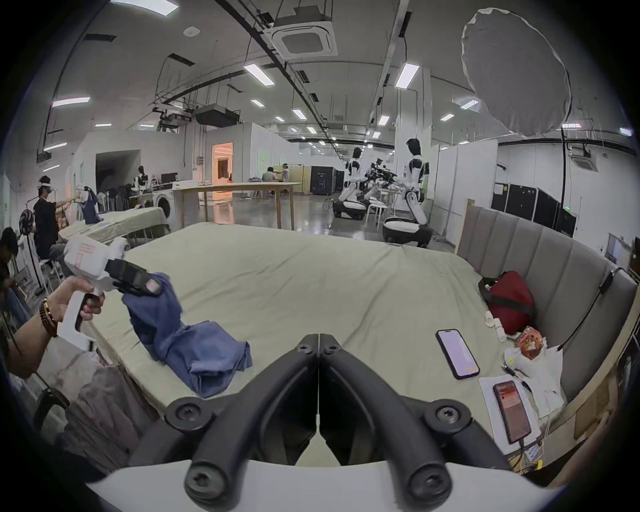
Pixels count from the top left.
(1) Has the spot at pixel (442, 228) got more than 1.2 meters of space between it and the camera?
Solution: yes
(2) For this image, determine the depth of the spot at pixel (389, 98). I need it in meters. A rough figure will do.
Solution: 5.1
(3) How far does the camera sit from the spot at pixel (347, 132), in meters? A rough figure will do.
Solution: 7.6
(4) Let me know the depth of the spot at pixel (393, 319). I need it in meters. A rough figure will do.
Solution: 0.5
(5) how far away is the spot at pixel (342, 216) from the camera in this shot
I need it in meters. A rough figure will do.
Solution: 3.9
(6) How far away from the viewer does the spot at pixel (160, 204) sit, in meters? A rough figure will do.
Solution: 2.2
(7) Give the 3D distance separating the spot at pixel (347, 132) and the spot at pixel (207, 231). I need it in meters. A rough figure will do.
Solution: 8.7
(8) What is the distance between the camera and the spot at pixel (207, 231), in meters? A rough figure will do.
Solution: 1.2
